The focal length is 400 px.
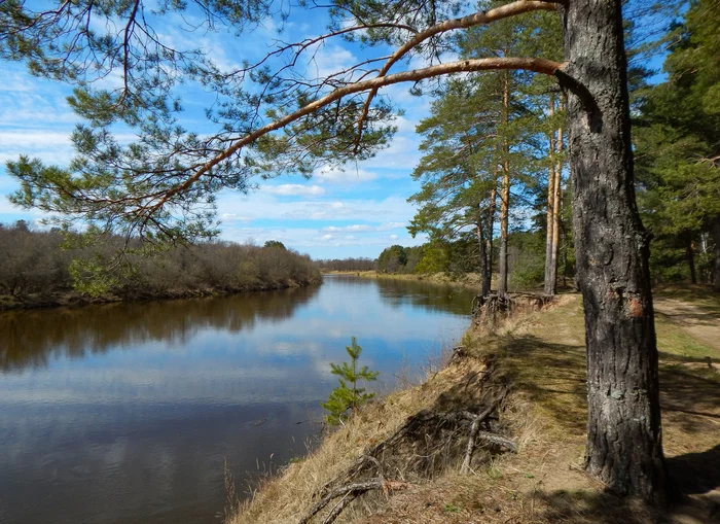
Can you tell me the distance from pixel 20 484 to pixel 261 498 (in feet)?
14.6

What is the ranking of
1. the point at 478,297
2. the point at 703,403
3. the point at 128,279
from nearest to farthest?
the point at 703,403 → the point at 128,279 → the point at 478,297

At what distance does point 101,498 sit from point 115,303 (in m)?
28.4

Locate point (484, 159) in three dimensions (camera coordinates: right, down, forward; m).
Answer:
(3.56, -2.93, 11.45)

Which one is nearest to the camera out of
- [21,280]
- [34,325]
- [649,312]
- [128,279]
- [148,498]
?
[649,312]

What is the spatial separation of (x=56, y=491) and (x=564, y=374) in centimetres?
786

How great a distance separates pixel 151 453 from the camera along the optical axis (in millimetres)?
7457

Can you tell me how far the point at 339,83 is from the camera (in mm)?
4180

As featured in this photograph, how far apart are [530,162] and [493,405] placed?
328 inches

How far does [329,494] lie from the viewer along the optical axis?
3289 mm

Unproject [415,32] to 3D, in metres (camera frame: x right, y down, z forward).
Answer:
(0.52, -2.17, 3.80)

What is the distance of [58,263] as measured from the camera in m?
26.8

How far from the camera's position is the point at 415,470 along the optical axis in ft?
11.8

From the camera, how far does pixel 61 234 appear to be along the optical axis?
13.6ft

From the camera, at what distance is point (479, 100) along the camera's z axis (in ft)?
39.4

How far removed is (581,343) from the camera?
7.52m

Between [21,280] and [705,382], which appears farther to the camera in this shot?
[21,280]

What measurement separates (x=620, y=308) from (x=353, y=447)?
4.13 metres

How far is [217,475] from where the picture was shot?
675 cm

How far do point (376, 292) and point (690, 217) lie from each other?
1335 inches

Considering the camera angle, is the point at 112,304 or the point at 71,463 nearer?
the point at 71,463

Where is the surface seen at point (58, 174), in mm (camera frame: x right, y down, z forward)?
(-2773, -803, 3693)

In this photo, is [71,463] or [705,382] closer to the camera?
[705,382]
